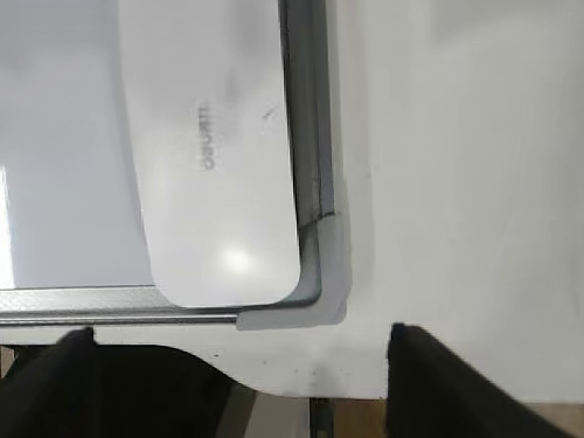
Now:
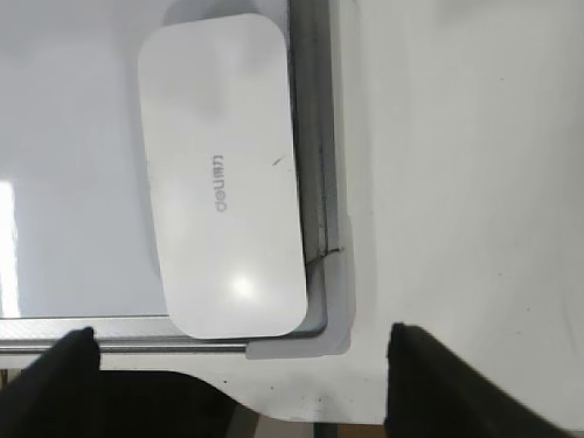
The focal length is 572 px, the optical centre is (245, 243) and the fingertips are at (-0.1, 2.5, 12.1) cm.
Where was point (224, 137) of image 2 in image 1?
[212, 82]
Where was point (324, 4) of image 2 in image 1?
out of view
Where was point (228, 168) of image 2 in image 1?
[215, 122]
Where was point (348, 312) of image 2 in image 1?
[344, 280]
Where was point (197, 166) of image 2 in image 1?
[183, 118]
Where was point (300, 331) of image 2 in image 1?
[293, 299]
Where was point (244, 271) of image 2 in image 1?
[235, 238]
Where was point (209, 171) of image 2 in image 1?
[195, 125]
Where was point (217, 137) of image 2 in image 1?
[205, 82]
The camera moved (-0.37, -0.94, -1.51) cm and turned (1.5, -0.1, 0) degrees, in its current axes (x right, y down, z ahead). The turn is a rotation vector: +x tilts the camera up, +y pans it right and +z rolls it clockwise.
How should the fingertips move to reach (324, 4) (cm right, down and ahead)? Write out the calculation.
Same point in image 1: out of view, so can't triangulate
Estimated depth ~ 25.4 cm
Right of the camera = (x - centre x) * depth / focal length = (324 - 245) * 25.4 / 572 = 3.5 cm
Down from the camera = (y - centre y) * depth / focal length = (4 - 243) * 25.4 / 572 = -10.6 cm
Offset = (right, down, depth) - fingertips = (3.5, -10.6, 25.4) - (-0.1, 2.5, 12.1) = (3.6, -13.1, 13.3) cm
Between the fingers? no
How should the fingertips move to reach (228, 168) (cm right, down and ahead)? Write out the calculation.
Same point in image 1: (215, 122)
Lens distortion: small
Without the rotation = (215, 122) rotated by (-1.5, 0.1, 0) degrees = (216, 138)
Parallax in y = 138 - 168 = -30 px
Pixels from centre = 138 - 243 = -105 px
Depth = (focal length * move down - pixels from centre * move ahead) / parallax = (572 * (-0.94) - (-105) * (-1.51)) / (-30) = (-537.68 - 158.55) / (-30) = -696.23 / (-30) = 23.2 cm
Right of the camera = (x - centre x) * depth / focal length = (228 - 245) * 23.2 / 572 = -0.7 cm
Down from the camera = (y - centre y) * depth / focal length = (168 - 243) * 23.2 / 572 = -3.0 cm
Offset = (right, down, depth) - fingertips = (-0.7, -3.0, 23.2) - (-0.1, 2.5, 12.1) = (-0.6, -5.5, 11.1) cm
Between the fingers? no
